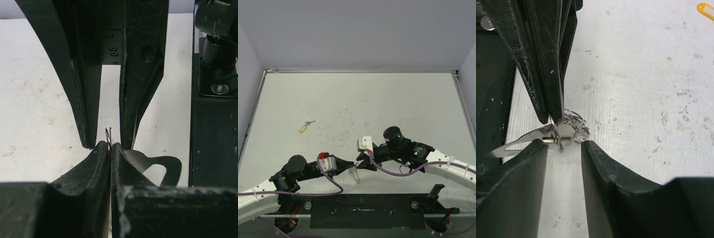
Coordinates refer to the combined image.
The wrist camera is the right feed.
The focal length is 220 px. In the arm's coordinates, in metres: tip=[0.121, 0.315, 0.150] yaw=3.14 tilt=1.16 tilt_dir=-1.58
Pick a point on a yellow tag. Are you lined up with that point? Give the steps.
Yellow tag: pixel (710, 9)
Going straight down, the gripper lands at: (561, 163)
Gap right in the image ≈ 0.259 m
Gap up in the image ≈ 0.264 m
Image right, in the arm's axes = (cos(yaw), sin(yaw)) = (cos(3.14), sin(3.14)) = (-1.000, 0.002)
Image up, in the arm's axes = (-sin(yaw), cos(yaw)) = (-0.002, -1.000)
Move = gap right × image right + gap up × image up = 0.259 × (-1.000, 0.002) + 0.264 × (-0.002, -1.000) = (-0.260, -0.263) m
New position = tip + move = (0.121, 0.315) + (-0.260, -0.263) = (-0.139, 0.052) m
Length of the move = √((-0.260)² + (-0.263)²) = 0.370 m
Lined up (within 0.02 m)? 0.370 ≥ 0.02, so no
